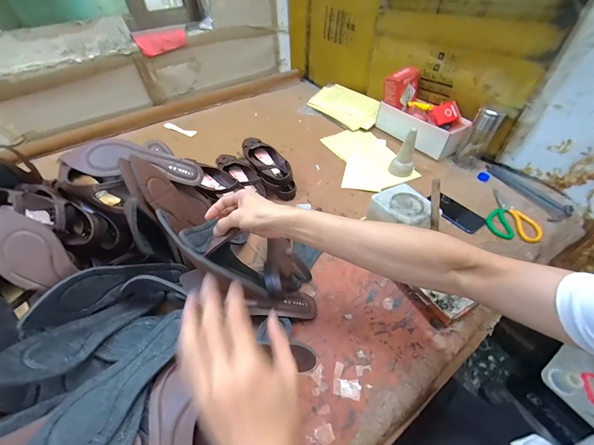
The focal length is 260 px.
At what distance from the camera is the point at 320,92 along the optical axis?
45.36 inches

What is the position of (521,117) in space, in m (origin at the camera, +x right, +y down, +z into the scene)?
(0.648, -0.303, 0.739)

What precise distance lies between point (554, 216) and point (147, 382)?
98.1 cm

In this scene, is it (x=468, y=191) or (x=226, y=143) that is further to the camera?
(x=226, y=143)

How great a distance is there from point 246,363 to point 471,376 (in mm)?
1256

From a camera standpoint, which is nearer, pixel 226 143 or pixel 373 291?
pixel 373 291

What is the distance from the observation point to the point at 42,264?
413 millimetres

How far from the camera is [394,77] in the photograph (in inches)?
33.00

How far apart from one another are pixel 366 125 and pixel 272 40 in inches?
24.39

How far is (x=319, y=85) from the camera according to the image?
53.78 inches

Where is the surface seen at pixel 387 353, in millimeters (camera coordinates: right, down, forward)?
(160, 233, 453)

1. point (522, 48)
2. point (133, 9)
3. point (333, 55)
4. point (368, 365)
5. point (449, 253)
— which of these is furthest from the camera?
point (333, 55)

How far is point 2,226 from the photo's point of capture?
406 millimetres

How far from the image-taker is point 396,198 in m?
0.564

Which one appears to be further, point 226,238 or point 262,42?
point 262,42

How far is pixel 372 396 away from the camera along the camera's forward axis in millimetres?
409

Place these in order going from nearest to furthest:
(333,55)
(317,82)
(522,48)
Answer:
(522,48) < (333,55) < (317,82)

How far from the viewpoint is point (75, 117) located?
985 millimetres

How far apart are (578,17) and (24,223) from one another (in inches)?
47.42

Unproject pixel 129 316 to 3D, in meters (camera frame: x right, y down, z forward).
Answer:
(-0.304, 0.170, 0.464)

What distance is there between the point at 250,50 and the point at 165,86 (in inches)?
17.54

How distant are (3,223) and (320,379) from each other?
57.1 centimetres

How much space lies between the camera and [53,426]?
0.327 m
